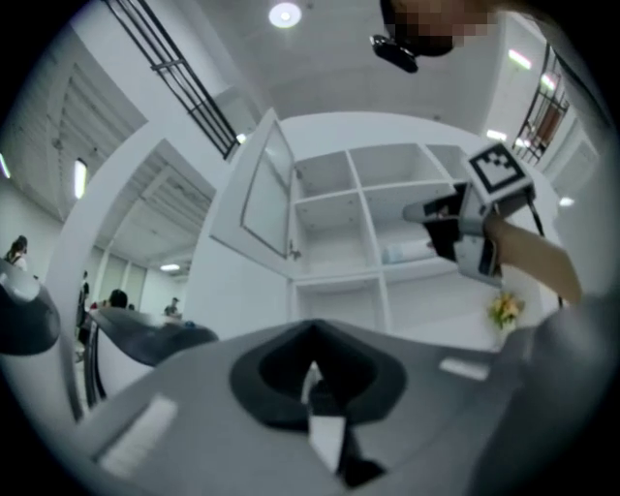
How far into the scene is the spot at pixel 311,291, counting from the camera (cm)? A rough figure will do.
Its depth is about 56 cm.
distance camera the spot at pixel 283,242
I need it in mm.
It's about 439 mm away.
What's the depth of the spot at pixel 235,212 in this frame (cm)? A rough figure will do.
I'd estimate 26 cm.
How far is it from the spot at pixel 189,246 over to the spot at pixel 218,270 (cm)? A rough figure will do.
Around 315 cm.
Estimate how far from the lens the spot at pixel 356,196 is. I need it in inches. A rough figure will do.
Depth: 22 in.
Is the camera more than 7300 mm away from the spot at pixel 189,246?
No
